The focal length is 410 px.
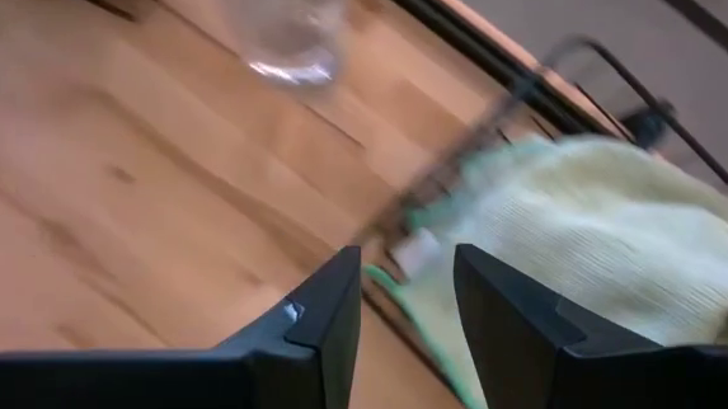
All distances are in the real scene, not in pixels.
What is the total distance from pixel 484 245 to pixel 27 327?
1.209 feet

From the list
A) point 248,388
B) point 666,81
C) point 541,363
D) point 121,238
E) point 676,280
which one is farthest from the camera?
point 666,81

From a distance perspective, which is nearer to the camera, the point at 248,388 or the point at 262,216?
the point at 248,388

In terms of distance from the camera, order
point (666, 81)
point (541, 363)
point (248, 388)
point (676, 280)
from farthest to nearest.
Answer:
point (666, 81) → point (676, 280) → point (541, 363) → point (248, 388)

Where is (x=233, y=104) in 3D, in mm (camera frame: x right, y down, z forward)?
(-116, -89, 371)

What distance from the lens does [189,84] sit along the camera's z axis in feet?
1.22

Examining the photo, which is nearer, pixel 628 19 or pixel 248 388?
pixel 248 388

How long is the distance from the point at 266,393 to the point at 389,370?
343 millimetres

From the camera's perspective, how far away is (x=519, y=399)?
2.84 inches

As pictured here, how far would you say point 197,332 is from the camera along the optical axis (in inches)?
13.84

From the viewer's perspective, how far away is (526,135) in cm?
37.6

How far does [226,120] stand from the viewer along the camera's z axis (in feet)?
1.21

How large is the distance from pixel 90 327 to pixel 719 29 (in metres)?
1.86

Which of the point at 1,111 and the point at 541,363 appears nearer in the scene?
the point at 541,363

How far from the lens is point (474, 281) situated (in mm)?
91

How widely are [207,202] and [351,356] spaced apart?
1.011 ft

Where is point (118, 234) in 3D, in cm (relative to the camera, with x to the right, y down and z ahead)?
(-20.7, 2.5, 35.6)

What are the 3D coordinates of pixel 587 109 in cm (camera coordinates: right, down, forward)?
(20.4, -8.6, 36.5)

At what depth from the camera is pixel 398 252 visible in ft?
1.18

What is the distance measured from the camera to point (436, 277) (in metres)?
0.28

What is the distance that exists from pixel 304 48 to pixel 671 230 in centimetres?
25.0

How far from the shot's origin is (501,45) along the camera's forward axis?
1.220 feet

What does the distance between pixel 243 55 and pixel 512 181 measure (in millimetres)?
261
